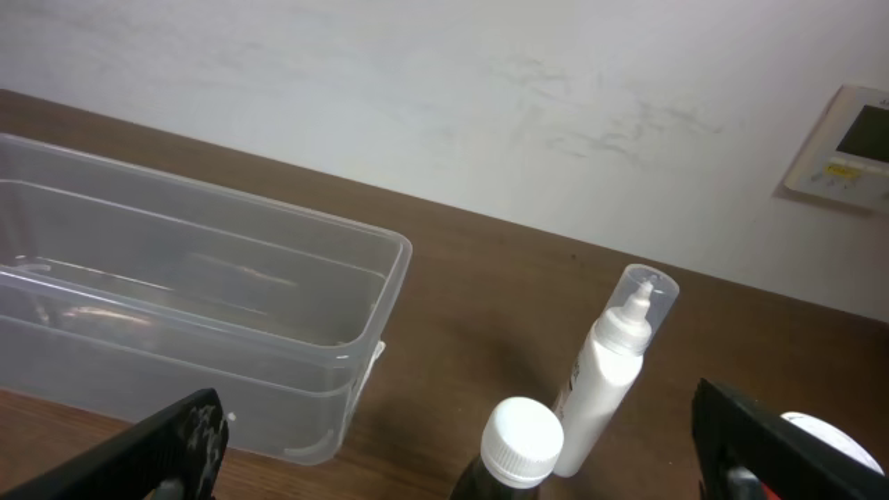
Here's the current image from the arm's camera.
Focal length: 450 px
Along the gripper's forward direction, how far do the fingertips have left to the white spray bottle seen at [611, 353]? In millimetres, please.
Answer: 126
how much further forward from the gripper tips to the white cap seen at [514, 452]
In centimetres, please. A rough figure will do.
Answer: 5
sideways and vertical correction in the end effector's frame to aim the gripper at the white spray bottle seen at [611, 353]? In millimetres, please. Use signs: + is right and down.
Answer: [92, 81]
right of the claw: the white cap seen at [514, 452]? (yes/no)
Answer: Yes
